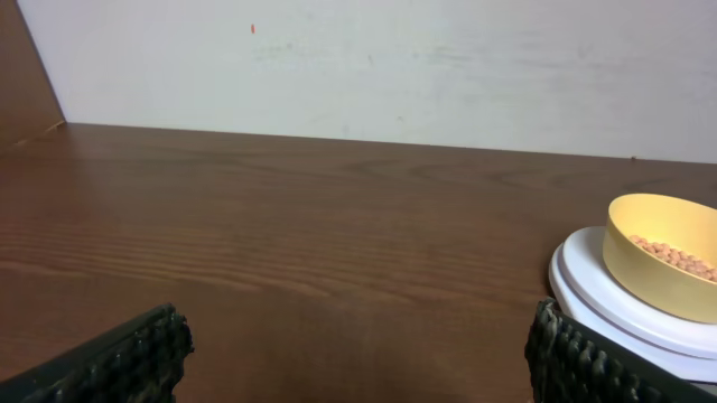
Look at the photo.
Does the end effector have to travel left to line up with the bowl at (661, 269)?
no
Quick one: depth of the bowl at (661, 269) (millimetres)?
roughly 248 mm
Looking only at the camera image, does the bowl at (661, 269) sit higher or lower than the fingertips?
higher
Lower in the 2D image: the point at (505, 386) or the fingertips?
the point at (505, 386)
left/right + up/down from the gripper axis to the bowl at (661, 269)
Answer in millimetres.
right 207 mm, then down 78 mm
